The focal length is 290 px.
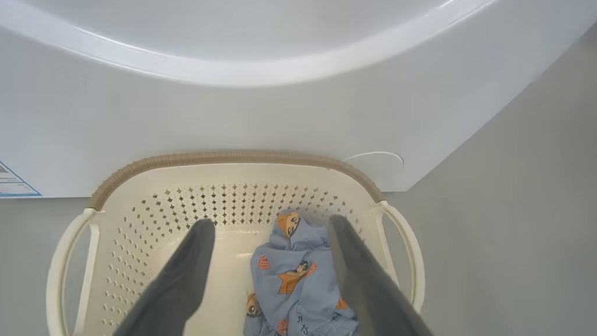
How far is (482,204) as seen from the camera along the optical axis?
1.699 ft

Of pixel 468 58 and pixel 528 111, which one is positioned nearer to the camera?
pixel 468 58

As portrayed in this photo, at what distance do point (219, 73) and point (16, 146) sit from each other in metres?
0.204

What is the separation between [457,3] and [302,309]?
0.947 feet

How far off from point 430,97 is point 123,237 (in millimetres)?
324

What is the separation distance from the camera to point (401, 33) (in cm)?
22.1

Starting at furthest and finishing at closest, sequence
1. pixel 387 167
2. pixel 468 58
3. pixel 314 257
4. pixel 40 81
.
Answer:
pixel 387 167, pixel 314 257, pixel 468 58, pixel 40 81

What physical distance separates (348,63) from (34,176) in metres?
0.336

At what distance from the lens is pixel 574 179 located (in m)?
0.617

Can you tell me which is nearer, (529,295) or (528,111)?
(529,295)

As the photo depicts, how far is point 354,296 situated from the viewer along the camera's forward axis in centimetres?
8.1

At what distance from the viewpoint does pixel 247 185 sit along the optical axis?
0.331 m

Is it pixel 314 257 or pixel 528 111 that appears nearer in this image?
pixel 314 257

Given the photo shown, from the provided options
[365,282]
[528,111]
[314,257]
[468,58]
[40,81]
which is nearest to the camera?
[365,282]

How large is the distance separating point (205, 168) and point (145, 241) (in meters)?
0.115

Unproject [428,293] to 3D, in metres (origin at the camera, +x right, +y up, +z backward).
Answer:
(0.180, -0.175, -0.406)

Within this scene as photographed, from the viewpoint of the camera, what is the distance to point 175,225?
0.347 metres

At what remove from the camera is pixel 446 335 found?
1.251ft

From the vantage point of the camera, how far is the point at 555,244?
51.1 centimetres

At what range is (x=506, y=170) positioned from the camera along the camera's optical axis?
0.581m

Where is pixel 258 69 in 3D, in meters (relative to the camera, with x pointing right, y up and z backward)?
(-0.032, 0.077, -0.230)

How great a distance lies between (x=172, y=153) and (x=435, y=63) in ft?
0.829

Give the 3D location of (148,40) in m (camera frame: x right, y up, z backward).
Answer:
(-0.105, 0.089, -0.195)
